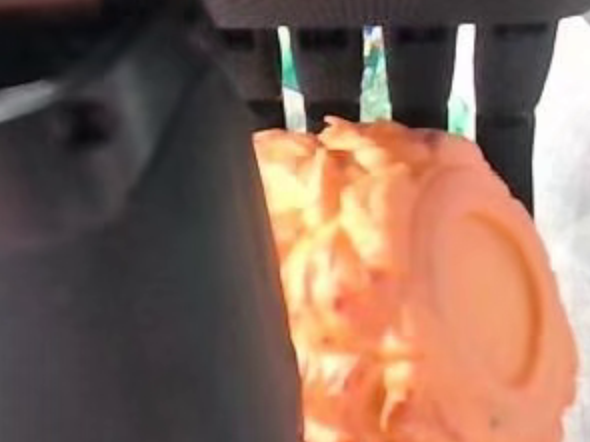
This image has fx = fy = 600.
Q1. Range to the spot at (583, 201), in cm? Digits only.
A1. 72.2

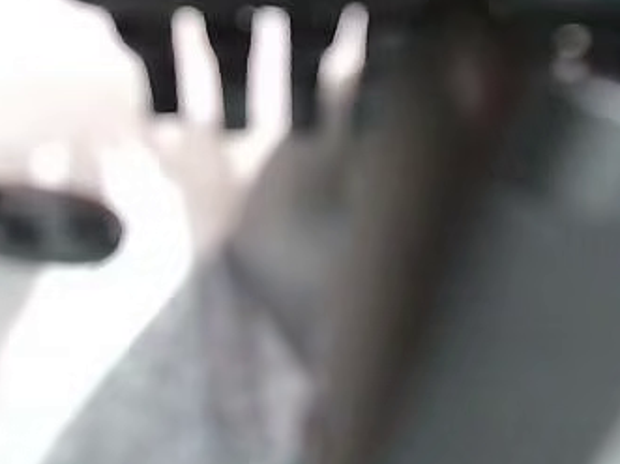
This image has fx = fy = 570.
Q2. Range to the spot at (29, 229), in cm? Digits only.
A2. 43.2

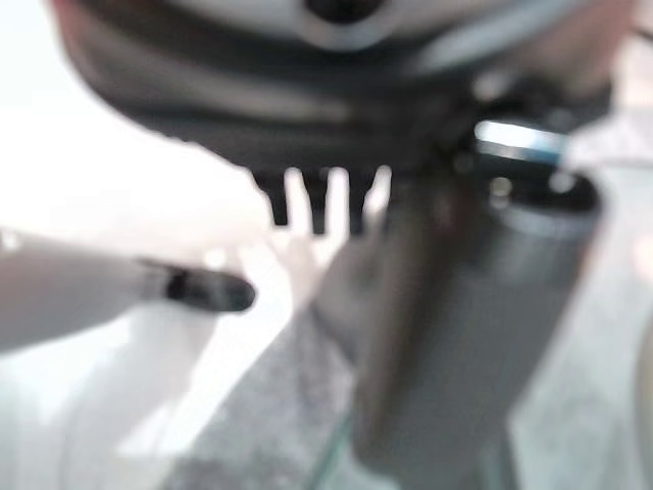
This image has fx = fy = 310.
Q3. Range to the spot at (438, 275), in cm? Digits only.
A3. 6.5

